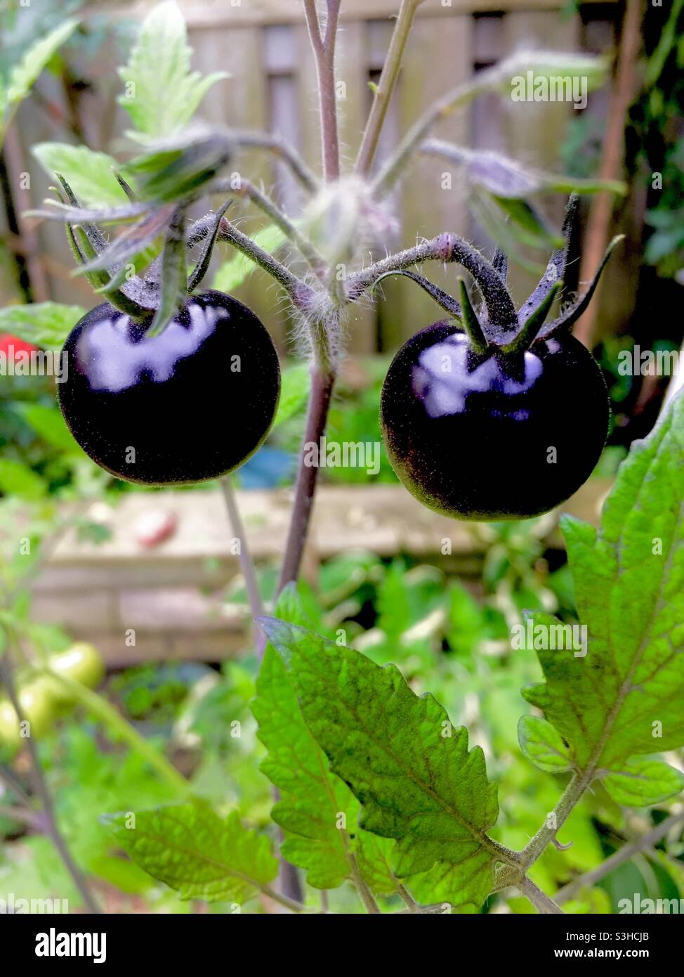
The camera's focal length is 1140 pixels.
What's the distance to the green tomato leaf at (302, 774) from the camera position? (Unit: meters)
Roughly 0.260 m.
How far does the camera sit from the young green leaf at (626, 616)? (Unit: meters)
Roughly 0.243 m.
please estimate depth for the glossy black tomato skin at (491, 424)
(Unit: meters)
Roughly 0.230 m.
Camera-to-point (463, 771) range? (Unit: meters)
Roughly 0.243 m.
Give me the depth of point (163, 181). (Unit: meters)
Roughly 0.205 m.
What's the range from the camera to point (560, 399)? (Unit: meters)
Roughly 0.231 m.
Guess how far point (561, 690) is from the lens. (Unit: meters)
Roughly 0.245 m.
